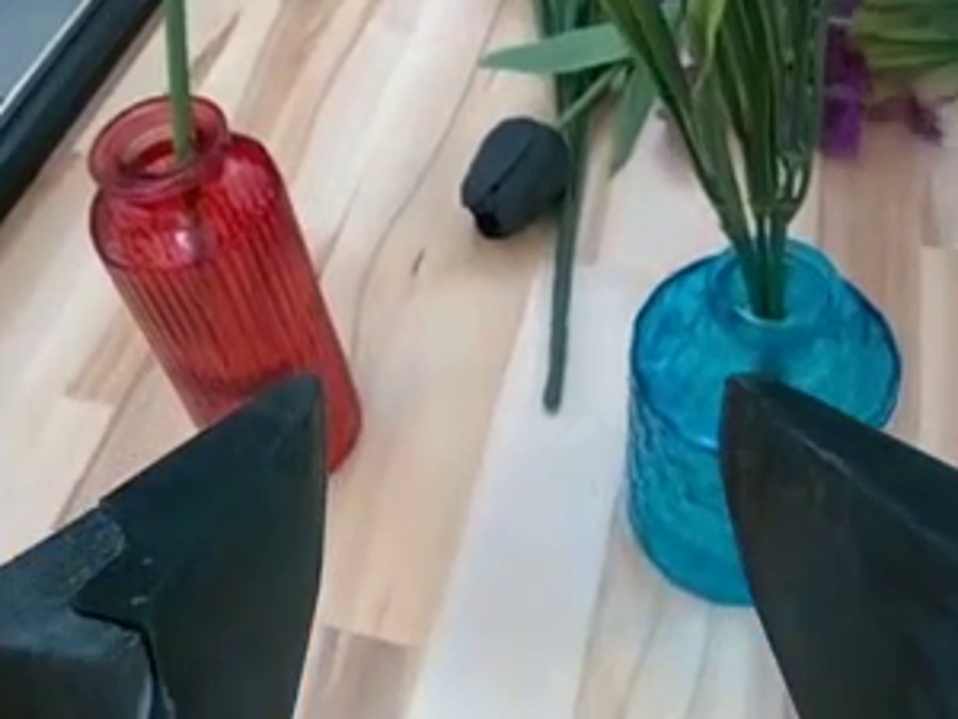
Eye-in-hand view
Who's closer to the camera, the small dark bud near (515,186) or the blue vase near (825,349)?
The blue vase is nearer.
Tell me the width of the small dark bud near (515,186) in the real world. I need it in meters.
roughly 0.033 meters
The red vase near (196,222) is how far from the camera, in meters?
Looks like 0.259 meters.
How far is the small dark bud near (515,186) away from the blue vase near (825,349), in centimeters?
Roughly 16.3 centimeters.
